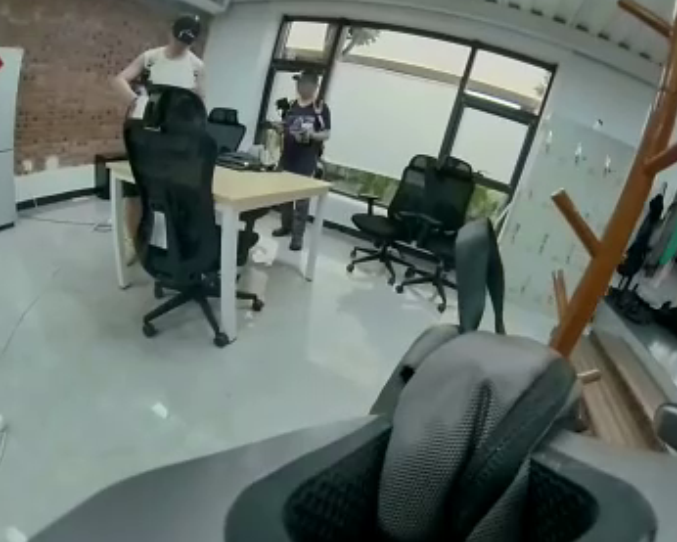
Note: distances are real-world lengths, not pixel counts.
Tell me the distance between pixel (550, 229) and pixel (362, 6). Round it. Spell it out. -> three hundred eighteen centimetres
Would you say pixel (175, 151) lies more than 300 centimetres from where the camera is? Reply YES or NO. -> NO
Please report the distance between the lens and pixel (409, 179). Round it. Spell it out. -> two hundred fifty centimetres
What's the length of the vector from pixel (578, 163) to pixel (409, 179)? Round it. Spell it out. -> one hundred forty-nine centimetres
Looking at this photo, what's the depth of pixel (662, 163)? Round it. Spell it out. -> sixteen centimetres
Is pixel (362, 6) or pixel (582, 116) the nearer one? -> pixel (582, 116)
